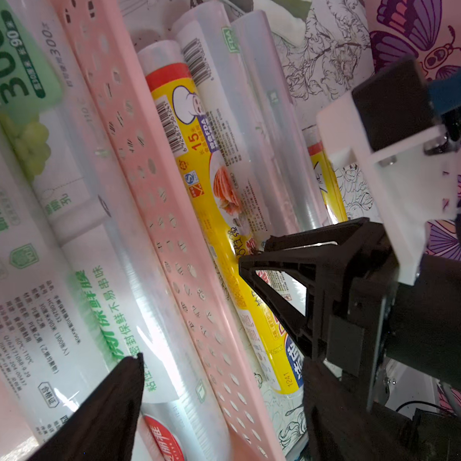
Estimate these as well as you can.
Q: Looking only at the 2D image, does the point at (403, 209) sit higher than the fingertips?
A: Yes.
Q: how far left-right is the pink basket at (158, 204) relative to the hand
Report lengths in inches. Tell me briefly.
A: From here, 1.4 inches left.
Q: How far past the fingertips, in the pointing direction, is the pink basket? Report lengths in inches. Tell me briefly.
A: 2.7 inches along the approach axis.
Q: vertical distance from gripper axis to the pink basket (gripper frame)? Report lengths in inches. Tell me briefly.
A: A correction of 1.4 inches up.
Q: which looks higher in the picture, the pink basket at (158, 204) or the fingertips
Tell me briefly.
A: In the picture, the pink basket at (158, 204) appears higher than the fingertips.
